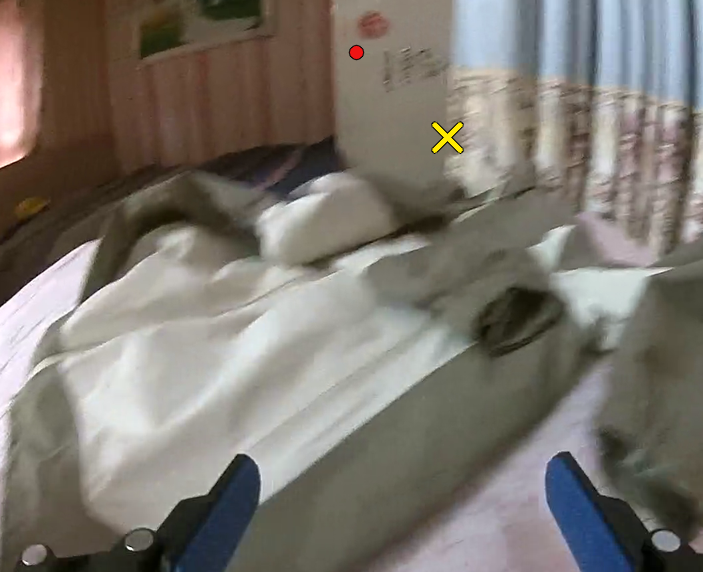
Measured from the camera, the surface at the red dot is 7.8 feet away.
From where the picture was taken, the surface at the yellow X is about 8.4 feet away.
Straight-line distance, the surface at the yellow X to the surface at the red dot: 2.7 feet.
